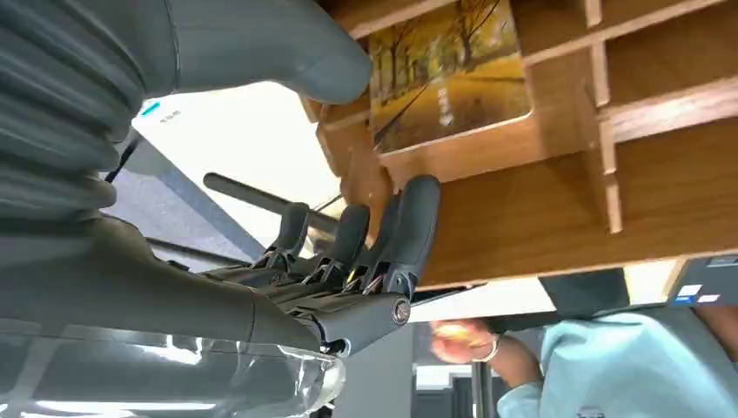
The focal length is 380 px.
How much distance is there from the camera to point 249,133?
300 mm

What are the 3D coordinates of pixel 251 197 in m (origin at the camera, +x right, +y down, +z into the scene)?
(-0.074, -0.009, 0.236)

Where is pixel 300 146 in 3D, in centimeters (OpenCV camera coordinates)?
(-5.7, -5.3, 30.9)

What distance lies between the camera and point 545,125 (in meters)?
0.21

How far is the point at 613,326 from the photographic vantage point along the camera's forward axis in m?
0.55

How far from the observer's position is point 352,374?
40.56 inches

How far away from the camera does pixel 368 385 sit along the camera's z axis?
1.00 metres

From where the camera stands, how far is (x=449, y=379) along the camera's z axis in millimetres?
3405

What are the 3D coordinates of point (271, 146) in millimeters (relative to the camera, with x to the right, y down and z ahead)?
(-81, -54, 311)

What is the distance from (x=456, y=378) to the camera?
340.8cm

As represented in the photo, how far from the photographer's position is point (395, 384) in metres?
1.00

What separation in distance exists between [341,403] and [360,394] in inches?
2.12

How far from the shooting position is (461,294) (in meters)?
0.49
